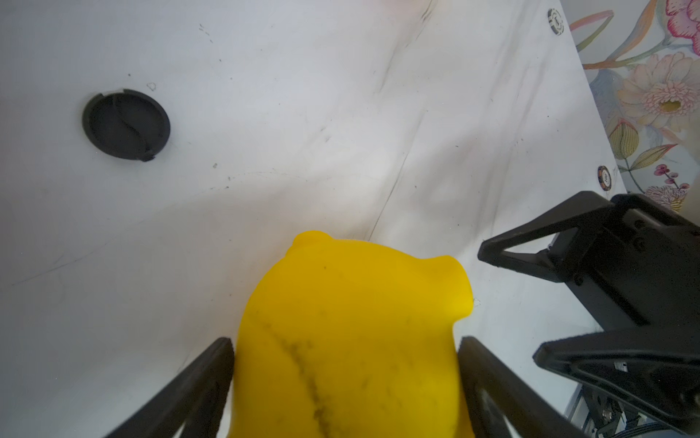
forward distance from fingertips along the gripper's pointing direction to the loose plug	0.073m.
the loose plug side relative to gripper (left/right)	Left.
